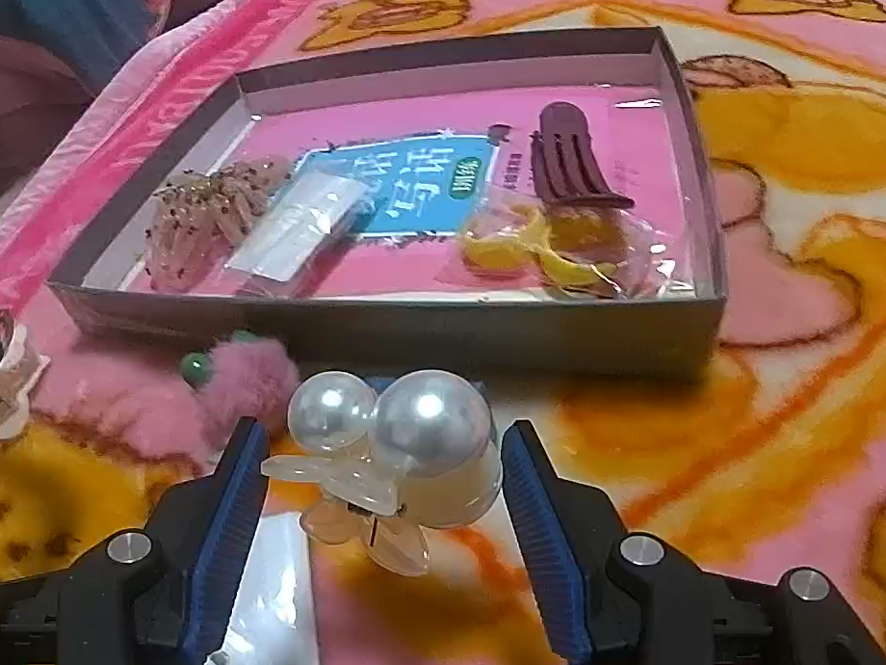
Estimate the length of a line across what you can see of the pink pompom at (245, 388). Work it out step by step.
Real size ≈ 3.7 cm
Opposite edges: (200, 398), (299, 377)
Apparent size = √((299 − 200)² + (398 − 377)²) = 101 px
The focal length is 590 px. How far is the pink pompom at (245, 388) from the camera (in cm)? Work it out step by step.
Distance from the camera = focal length × real size / apparent size = 590 × 3.7 / 101 = 21.6 cm
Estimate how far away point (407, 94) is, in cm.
38.5
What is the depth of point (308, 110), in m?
0.41
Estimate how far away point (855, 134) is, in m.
0.24
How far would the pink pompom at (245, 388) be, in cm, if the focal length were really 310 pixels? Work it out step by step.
Distance from the camera = focal length × real size / apparent size = 310 × 3.7 / 101 = 11.4 cm
